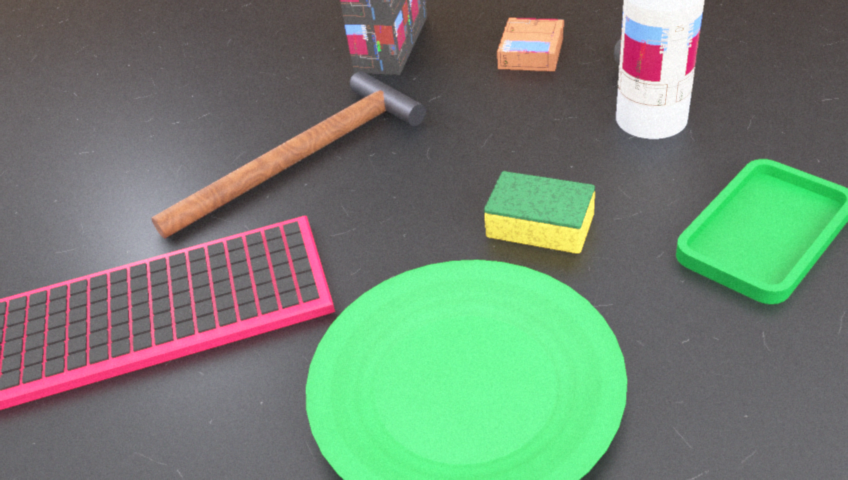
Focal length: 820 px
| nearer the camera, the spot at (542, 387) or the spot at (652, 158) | the spot at (542, 387) |
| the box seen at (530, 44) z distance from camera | 99.9 centimeters |
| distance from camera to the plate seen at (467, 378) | 67.1 centimeters |
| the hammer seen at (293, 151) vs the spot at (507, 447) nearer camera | the spot at (507, 447) |
